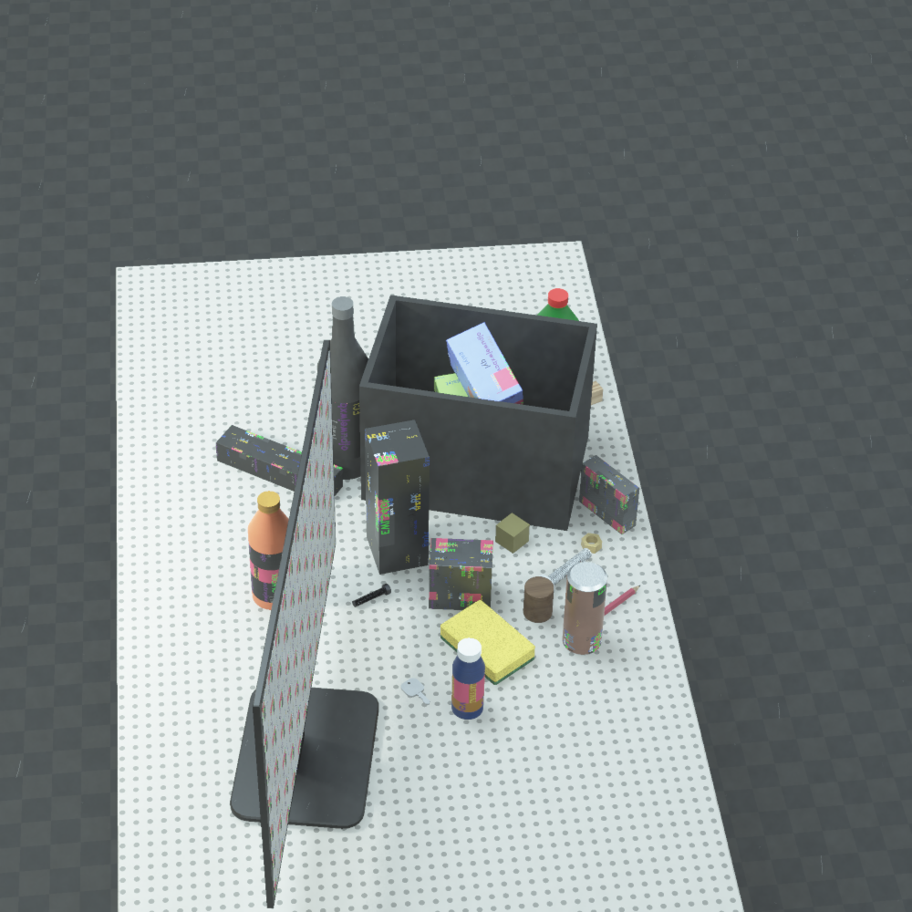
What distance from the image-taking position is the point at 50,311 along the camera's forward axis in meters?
4.530

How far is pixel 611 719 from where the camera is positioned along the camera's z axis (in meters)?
2.930

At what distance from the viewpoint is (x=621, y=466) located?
10.741 feet

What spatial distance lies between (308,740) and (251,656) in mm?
173

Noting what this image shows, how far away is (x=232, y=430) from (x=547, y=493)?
48.1 centimetres

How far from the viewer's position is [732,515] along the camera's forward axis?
414.2 cm

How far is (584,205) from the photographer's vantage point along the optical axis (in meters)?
4.812

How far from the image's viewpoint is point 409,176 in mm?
4877

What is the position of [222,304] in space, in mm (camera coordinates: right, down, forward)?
(-368, -239, 3524)

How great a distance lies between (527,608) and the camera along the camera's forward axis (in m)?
3.038

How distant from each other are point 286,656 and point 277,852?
23.7 cm

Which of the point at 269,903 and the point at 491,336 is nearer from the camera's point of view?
the point at 269,903

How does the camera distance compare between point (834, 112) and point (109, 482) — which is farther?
point (834, 112)

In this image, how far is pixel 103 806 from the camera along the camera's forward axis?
363.8cm

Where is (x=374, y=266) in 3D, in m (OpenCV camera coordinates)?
(-0.131, -0.304, 3.598)

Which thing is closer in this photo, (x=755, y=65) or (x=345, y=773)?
(x=345, y=773)

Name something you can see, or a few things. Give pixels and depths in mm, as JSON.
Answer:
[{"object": "monitor", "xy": [289, 712], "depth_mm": 2618}, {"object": "key", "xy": [414, 689], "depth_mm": 2956}]

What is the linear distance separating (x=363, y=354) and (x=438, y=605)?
0.368 meters
